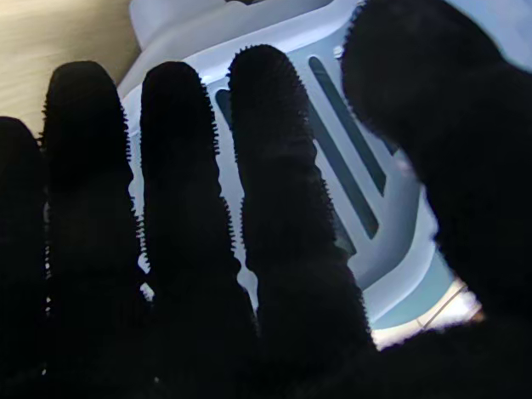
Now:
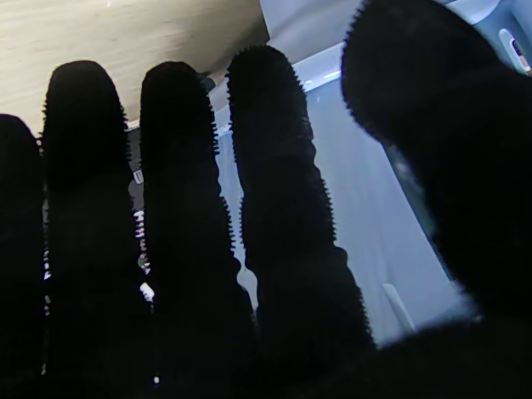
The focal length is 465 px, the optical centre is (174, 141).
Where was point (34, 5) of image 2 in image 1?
out of view
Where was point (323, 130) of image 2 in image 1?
hidden
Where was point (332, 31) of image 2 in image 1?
[192, 44]
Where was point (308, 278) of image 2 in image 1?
on the gripper
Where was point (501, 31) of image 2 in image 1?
hidden
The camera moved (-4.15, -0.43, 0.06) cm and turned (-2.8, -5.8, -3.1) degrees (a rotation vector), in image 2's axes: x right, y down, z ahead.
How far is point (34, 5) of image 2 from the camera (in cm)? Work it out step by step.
In image 1: out of view, so can't triangulate
Depth ≈ 18.9 cm
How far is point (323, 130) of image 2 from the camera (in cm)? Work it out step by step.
In image 1: hidden, so can't triangulate
Depth ≈ 22.5 cm
